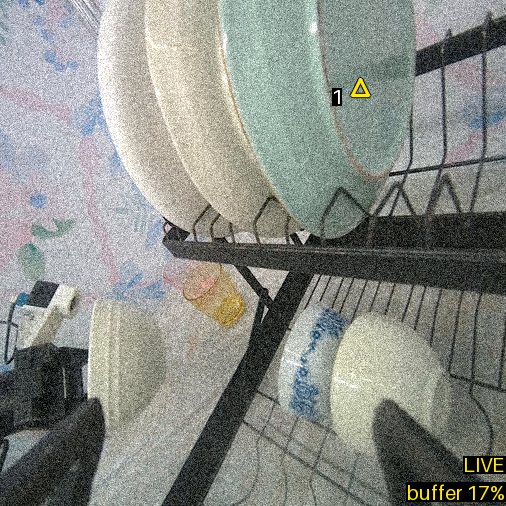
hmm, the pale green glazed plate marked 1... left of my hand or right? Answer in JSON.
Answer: {"answer": "right"}
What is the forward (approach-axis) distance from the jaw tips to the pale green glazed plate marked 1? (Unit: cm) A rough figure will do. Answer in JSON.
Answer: {"answer_cm": 11}
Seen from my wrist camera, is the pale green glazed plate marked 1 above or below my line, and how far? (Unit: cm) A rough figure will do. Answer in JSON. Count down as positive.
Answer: {"down_cm": -9}
